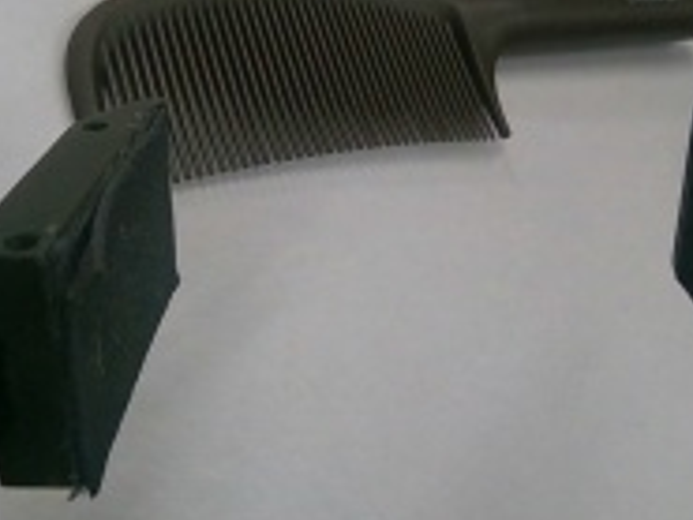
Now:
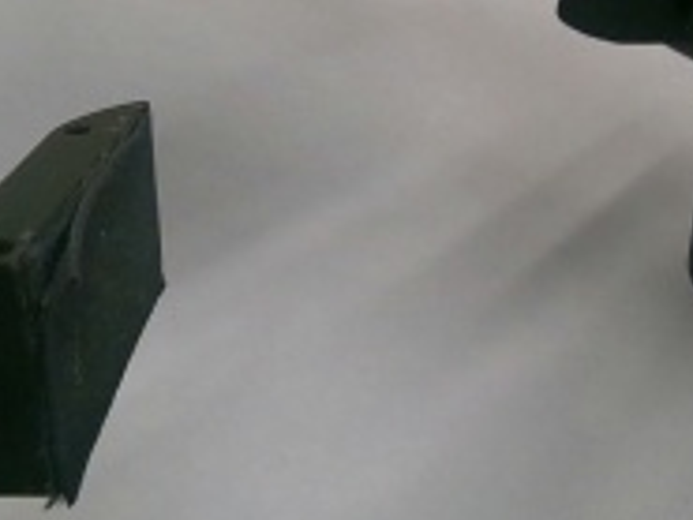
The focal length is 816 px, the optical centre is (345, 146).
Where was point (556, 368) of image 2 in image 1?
[556, 167]
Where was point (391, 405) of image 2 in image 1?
[404, 203]
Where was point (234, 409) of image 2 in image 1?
[251, 211]
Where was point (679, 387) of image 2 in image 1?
[674, 181]
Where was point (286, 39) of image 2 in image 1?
out of view
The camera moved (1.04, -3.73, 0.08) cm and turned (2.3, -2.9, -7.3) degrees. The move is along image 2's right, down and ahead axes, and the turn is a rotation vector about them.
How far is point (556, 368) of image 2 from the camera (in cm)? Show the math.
Same point in image 1: (556, 167)
Lens distortion: small
Corrected for the turn = (556, 167) rotated by (-2.3, 2.9, 7.3) degrees = (595, 230)
Shift in y = 230 - 368 = -138 px
Pixels from centre = 230 - 146 = 84 px
Depth = (focal length * move down - pixels from centre * move ahead) / shift = (816 * (-3.73) - 84 * 0.08) / (-138) = (-3043.68 - 6.72) / (-138) = -3050.4 / (-138) = 22.1 cm
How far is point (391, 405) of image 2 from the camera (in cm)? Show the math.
Same point in image 1: (404, 203)
Lens distortion: small
Corrected for the turn = (404, 203) rotated by (-2.3, 2.9, 7.3) degrees = (436, 246)
Shift in y = 246 - 405 = -159 px
Pixels from centre = 246 - 146 = 100 px
Depth = (focal length * move down - pixels from centre * move ahead) / shift = (816 * (-3.73) - 100 * 0.08) / (-159) = (-3043.68 - 8) / (-159) = -3051.68 / (-159) = 19.2 cm
